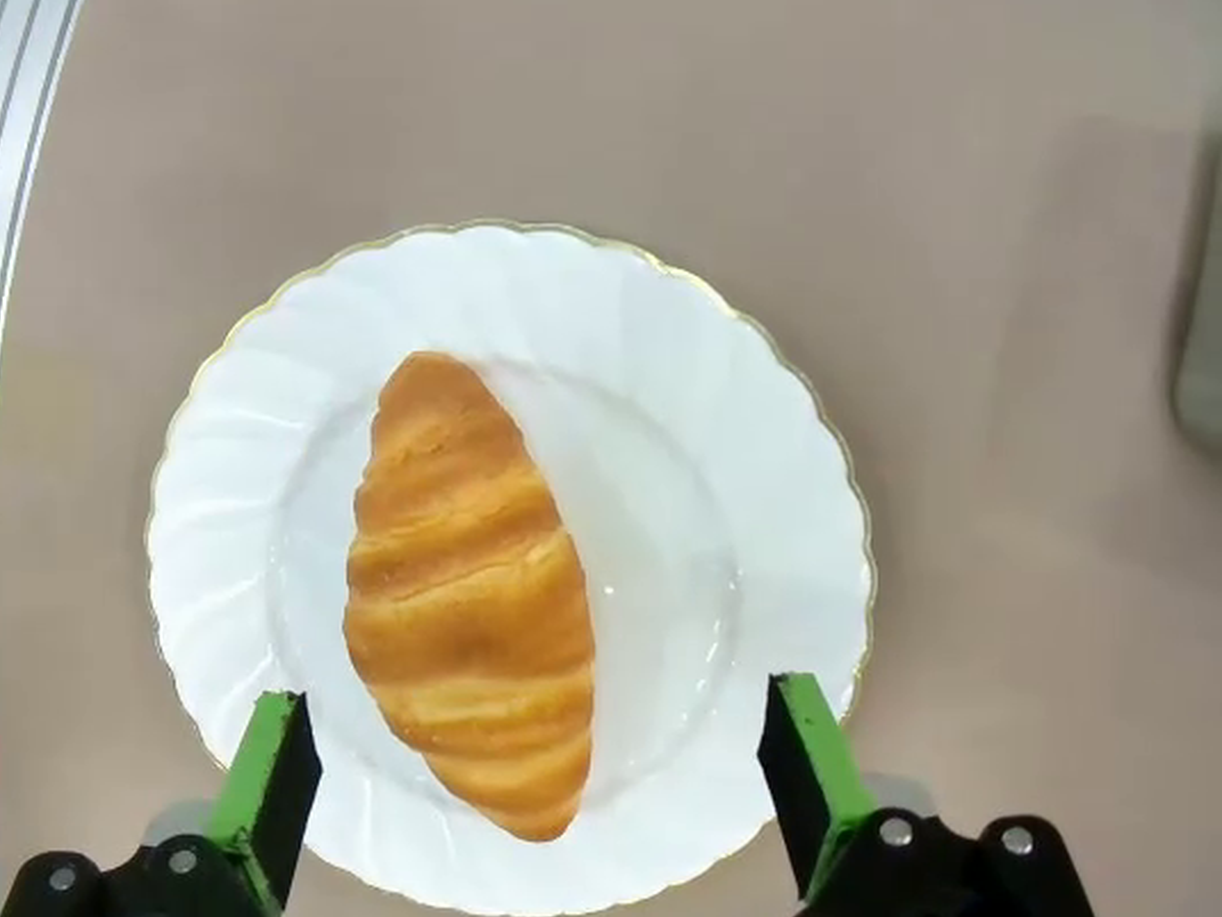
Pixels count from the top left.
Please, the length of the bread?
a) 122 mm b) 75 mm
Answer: a
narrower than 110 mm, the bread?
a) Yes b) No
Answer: a
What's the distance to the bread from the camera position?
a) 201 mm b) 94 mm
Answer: a
